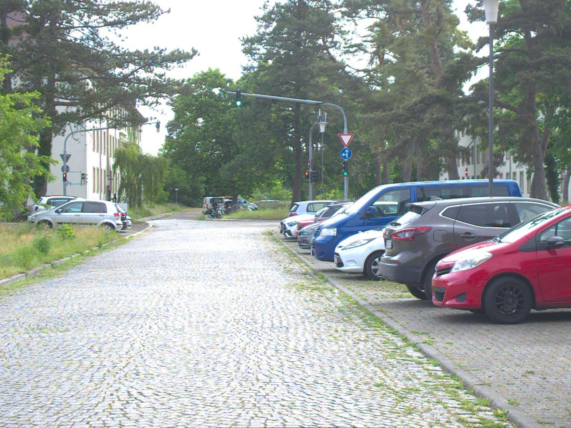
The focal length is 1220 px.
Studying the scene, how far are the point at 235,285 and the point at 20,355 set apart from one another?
1000 cm

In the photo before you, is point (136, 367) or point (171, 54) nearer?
point (136, 367)

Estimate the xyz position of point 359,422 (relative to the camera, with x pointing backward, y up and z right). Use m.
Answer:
(-8.45, -1.43, 0.51)

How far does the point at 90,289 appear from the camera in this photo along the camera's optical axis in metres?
20.7

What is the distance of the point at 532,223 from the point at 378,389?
274 inches

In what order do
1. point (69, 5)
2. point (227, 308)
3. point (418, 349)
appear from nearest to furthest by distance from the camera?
point (418, 349)
point (227, 308)
point (69, 5)

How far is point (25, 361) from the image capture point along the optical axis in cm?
1159

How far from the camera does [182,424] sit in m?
8.18

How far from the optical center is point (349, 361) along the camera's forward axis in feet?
38.2

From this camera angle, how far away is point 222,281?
22.8 m

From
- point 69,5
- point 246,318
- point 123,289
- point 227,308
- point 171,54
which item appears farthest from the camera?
point 171,54

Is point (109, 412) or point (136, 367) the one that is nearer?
point (109, 412)

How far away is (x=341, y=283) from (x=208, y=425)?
50.5ft

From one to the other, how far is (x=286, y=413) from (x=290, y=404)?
0.37 metres

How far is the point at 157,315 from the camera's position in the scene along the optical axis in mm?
15773

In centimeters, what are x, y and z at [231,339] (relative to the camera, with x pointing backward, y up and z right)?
(-1328, -135, -58)

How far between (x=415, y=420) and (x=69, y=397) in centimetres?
261

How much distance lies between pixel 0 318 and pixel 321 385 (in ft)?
22.9

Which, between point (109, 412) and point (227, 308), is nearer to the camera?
point (109, 412)

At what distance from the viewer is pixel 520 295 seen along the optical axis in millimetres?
15012

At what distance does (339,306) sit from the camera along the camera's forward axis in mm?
18304

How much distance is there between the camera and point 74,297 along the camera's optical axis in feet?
62.8

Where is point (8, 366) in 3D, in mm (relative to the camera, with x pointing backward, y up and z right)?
(-11257, -1390, -2544)
